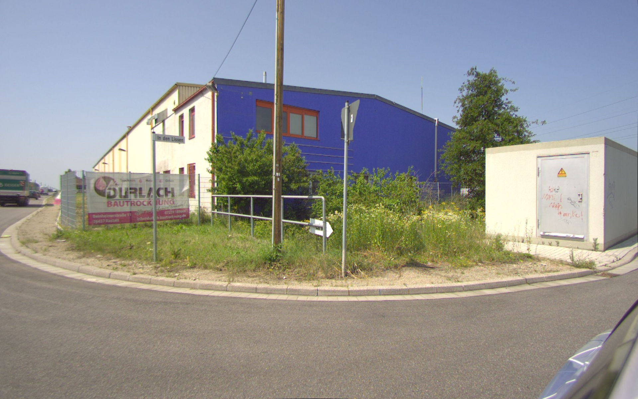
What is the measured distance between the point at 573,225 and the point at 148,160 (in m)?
30.0

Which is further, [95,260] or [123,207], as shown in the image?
[123,207]

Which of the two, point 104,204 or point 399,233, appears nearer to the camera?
point 399,233

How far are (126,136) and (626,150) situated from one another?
144 ft

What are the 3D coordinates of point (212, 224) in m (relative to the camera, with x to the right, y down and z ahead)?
(-3.76, 1.02, 12.16)

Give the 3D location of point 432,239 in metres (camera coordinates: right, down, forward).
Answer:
(2.91, 1.04, 8.15)

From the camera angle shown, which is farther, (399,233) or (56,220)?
(56,220)

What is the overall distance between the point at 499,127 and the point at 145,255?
21660mm

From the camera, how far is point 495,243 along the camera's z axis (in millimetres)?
8343

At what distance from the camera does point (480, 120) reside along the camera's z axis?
20874 millimetres

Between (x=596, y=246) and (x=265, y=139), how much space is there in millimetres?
11975

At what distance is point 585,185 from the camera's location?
29.0 ft

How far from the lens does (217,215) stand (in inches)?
530

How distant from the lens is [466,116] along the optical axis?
23.1m

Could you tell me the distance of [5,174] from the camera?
108 ft

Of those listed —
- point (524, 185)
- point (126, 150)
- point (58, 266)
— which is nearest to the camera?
point (58, 266)

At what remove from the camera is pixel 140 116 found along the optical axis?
102ft

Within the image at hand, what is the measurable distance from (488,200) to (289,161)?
8.07 metres

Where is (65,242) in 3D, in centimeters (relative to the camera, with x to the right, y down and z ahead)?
(-719, 129, 953)

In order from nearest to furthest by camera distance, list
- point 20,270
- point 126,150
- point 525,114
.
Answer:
point 20,270 < point 525,114 < point 126,150

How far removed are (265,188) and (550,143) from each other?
10.2 metres

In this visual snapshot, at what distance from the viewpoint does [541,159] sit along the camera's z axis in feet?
31.5

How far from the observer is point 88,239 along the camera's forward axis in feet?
29.1
